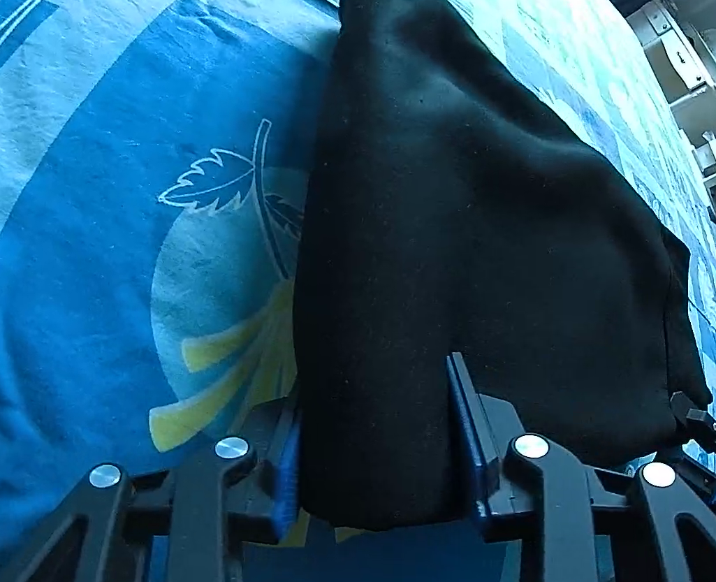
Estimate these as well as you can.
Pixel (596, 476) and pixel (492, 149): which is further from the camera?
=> Pixel (492, 149).
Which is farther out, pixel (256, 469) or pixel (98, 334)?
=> Pixel (98, 334).
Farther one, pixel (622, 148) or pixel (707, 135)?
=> Pixel (707, 135).
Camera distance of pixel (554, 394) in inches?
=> Approx. 5.9 inches.
